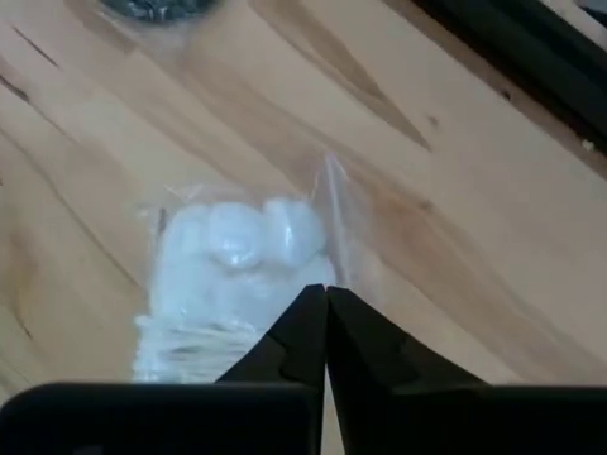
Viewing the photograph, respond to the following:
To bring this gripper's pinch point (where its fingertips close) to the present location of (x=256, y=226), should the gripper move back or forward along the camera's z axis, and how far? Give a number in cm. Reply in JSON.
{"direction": "forward", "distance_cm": 5.3}

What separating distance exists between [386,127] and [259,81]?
0.06 m

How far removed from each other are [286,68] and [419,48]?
0.06m

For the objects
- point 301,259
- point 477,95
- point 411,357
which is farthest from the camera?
point 477,95

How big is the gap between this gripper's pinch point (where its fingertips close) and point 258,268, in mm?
56

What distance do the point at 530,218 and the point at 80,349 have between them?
0.20 meters

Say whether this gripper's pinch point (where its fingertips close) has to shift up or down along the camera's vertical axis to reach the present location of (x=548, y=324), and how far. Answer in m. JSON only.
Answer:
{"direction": "down", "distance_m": 0.021}

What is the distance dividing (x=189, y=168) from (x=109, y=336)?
0.08 metres

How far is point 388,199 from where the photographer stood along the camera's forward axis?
0.586 feet

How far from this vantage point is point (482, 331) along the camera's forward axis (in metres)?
0.17

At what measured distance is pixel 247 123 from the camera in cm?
18.1

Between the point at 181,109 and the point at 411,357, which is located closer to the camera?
the point at 411,357

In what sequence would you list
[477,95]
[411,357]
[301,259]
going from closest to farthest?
[411,357] < [301,259] < [477,95]

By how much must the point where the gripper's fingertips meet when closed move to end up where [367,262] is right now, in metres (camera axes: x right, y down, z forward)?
(0.021, -0.004, 0.067)

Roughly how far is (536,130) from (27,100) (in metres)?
0.23

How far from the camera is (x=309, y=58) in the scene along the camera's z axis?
0.601 ft

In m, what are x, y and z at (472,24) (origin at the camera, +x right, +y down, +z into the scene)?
(0.071, -0.085, 0.175)

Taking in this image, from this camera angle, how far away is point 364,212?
0.18 meters

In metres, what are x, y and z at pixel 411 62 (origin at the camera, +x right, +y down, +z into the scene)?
(0.048, -0.073, 0.183)

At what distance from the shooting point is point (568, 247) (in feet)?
0.58

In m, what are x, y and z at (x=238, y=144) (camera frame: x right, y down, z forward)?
(-0.029, -0.037, 0.180)

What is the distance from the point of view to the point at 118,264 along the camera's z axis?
0.18 metres

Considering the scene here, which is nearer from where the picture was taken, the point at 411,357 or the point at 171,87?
the point at 411,357

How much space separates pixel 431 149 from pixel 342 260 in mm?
62

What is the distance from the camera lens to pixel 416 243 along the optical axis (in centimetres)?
17.7

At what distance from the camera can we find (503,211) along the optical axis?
17.8 centimetres
